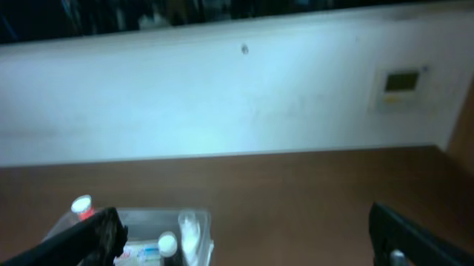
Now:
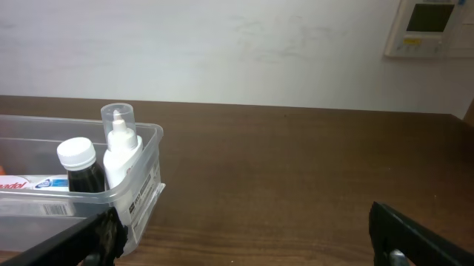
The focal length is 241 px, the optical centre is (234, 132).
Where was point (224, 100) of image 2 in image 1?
[243, 150]
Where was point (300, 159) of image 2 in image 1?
[304, 208]
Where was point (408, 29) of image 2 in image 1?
[385, 90]
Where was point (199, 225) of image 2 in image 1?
out of view
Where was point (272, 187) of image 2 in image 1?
[284, 237]
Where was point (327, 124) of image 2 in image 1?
[326, 168]
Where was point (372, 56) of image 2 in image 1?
[359, 110]
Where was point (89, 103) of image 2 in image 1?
[140, 163]
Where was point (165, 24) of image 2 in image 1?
[192, 104]
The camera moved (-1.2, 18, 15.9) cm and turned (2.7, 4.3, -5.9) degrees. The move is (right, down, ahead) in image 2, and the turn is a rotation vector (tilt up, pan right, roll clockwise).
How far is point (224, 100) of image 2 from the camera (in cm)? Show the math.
In image 1: (243, 150)
Lens distortion: small
With the camera's turn undone = (243, 150) rotated by (-2.7, -4.3, 5.9) degrees = (222, 161)
Shift in y = 161 - 100 = 61 px
Pixels from centre = 161 - 132 = 29 px
Depth = (focal length * move down - pixels from centre * move ahead) / shift = (241 * 18 - 29 * 15.9) / 61 = (4338 - 461.1) / 61 = 3876.9 / 61 = 63.6 cm
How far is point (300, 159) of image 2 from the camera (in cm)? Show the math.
In image 1: (304, 208)
Lens distortion: small
With the camera's turn undone = (304, 208) rotated by (-2.7, -4.3, 5.9) degrees = (277, 225)
Shift in y = 225 - 159 = 66 px
Pixels from centre = 225 - 132 = 93 px
Depth = (focal length * move down - pixels from centre * move ahead) / shift = (241 * 18 - 93 * 15.9) / 66 = (4338 - 1478.7) / 66 = 2859.3 / 66 = 43.3 cm
